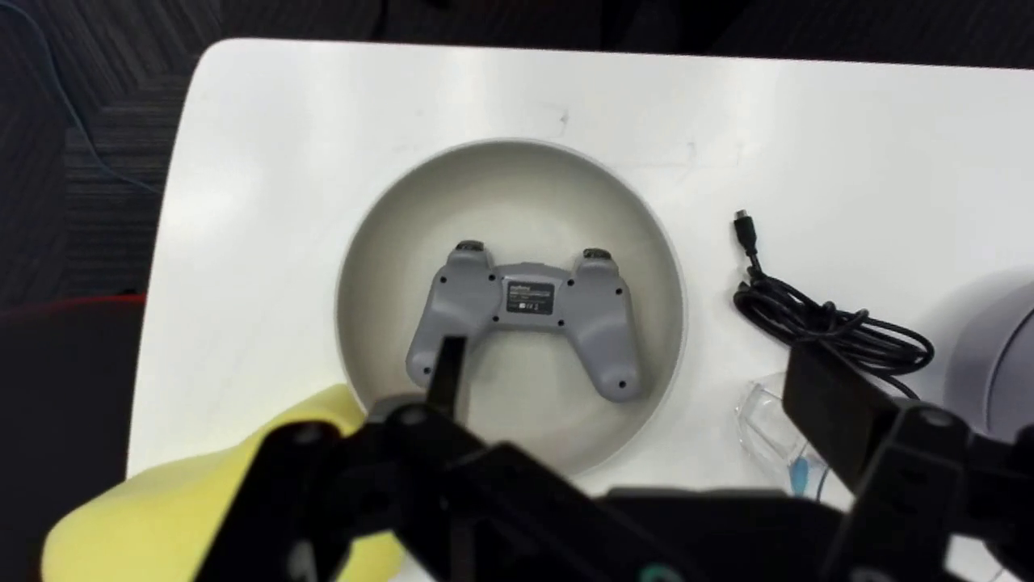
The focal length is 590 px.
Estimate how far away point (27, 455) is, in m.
0.765
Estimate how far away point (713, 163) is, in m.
0.410
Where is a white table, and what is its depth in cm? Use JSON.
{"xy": [258, 203], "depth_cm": 42.3}
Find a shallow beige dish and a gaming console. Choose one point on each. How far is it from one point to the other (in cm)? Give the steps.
Shallow beige dish: at (517, 203), depth: about 40.7 cm
Gaming console: at (528, 300), depth: about 38.3 cm
Difference across the image: about 6.7 cm
Depth difference = 40.7 - 38.3 = 2.4 cm
Straight-line distance = sqrt(difference across the image^2 + depth difference^2) = sqrt(6.7^2 + 2.4^2) = 7.1 cm
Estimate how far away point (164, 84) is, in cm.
120.0
